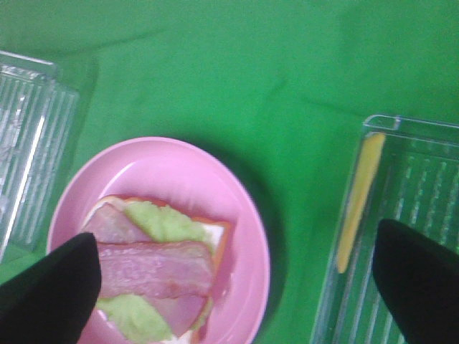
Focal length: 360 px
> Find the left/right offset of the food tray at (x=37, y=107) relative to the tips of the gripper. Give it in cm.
left by 19.7
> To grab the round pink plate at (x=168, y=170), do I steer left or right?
left
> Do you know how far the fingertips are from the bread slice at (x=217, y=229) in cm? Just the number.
17.1
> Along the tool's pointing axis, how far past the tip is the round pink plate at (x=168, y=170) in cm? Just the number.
20.1
